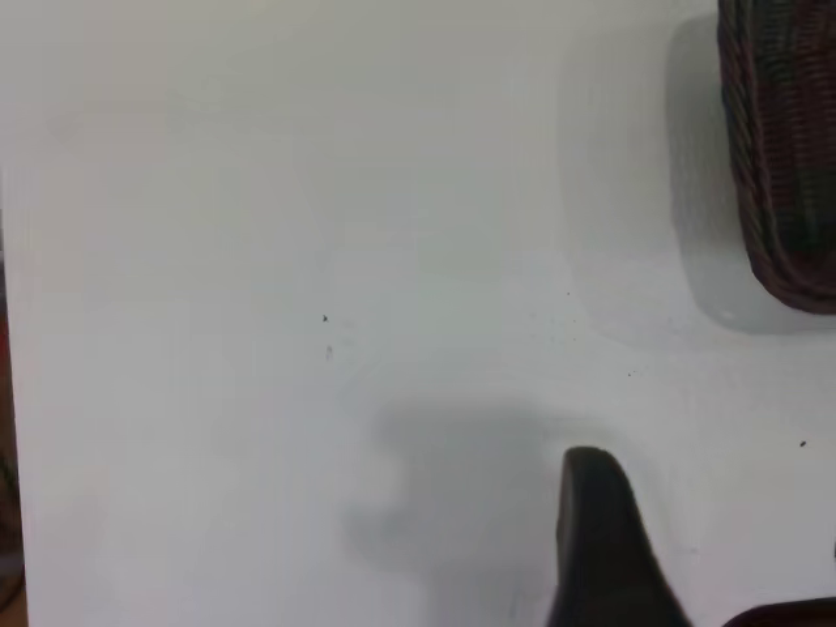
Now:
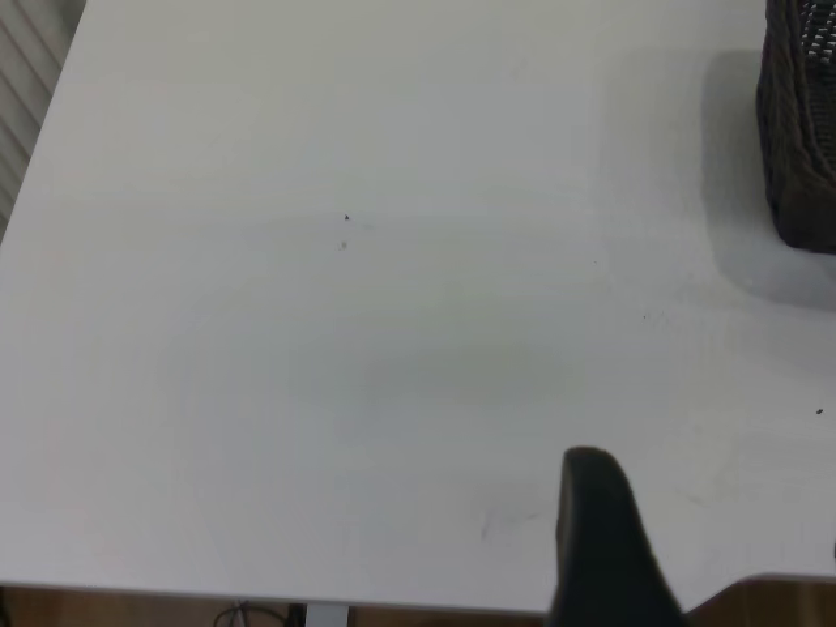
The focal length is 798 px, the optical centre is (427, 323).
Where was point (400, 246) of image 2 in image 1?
[384, 340]
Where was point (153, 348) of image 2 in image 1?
[184, 492]
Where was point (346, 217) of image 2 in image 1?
[325, 318]
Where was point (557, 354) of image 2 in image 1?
[553, 429]
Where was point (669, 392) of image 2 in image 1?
[663, 448]
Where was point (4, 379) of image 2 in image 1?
[65, 547]
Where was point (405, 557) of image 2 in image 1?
out of view
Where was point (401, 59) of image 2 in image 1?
[338, 112]
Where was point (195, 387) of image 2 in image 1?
[232, 524]
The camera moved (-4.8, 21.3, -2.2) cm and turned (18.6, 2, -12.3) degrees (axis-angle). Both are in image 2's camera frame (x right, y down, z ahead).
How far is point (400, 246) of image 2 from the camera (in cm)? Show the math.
In image 1: (384, 340)
Lens distortion: small
Corrected for the turn = (384, 340) rotated by (-18.6, -2, 12.3) degrees = (321, 595)
Disparity in y = 595 − 246 = 349 px
Pixels from centre = 595 − 323 = 272 px
Depth = (focal length × move down − pixels from centre × move ahead) ÷ disparity = (798 × 21.3 − 272 × (-2.2)) ÷ 349 = (16997.4 − (-598.4)) ÷ 349 = 17595.8 ÷ 349 = 50.4 cm
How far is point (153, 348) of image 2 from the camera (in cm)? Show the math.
In image 1: (184, 492)
Lens distortion: small
Corrected for the turn = (184, 492) rotated by (-18.6, -2, 12.3) degrees = (56, 725)
Disparity in y = 725 − 348 = 377 px
Pixels from centre = 725 − 323 = 402 px
Depth = (focal length × move down − pixels from centre × move ahead) ÷ disparity = (798 × 21.3 − 402 × (-2.2)) ÷ 377 = (16997.4 − (-884.4)) ÷ 377 = 17881.8 ÷ 377 = 47.4 cm
